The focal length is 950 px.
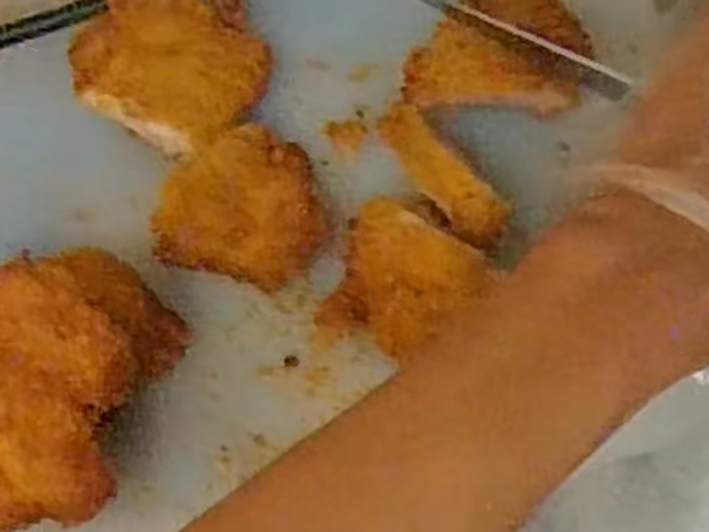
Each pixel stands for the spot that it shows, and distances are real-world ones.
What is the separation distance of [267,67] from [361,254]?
0.277ft

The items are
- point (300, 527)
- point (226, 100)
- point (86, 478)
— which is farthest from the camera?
point (226, 100)

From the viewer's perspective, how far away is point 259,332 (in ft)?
1.20

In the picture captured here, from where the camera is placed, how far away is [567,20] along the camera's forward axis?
13.70 inches

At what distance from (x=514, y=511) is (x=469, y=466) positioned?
0.057 ft

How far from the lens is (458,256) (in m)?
0.33

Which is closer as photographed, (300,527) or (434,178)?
(300,527)

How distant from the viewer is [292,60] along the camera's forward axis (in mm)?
382

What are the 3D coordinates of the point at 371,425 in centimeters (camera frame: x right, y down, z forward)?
(0.4, 3.9, 23.1)

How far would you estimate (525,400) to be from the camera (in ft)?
0.76

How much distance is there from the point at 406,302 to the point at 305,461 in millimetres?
115

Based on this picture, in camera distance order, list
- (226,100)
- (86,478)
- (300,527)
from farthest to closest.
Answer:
(226,100), (86,478), (300,527)

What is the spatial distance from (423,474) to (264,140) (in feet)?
0.58

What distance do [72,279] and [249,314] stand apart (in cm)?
7.8

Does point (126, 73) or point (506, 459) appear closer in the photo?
point (506, 459)

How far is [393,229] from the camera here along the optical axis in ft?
1.12

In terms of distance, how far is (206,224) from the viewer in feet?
1.16

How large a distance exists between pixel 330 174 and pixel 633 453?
15.8cm

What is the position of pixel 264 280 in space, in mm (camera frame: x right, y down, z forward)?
(-34, 6, 357)

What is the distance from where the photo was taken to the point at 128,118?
35.5 centimetres

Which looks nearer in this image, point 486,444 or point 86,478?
point 486,444

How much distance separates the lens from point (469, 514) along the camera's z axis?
0.22 m

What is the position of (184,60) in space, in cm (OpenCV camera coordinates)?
(-6.4, -7.7, 35.8)
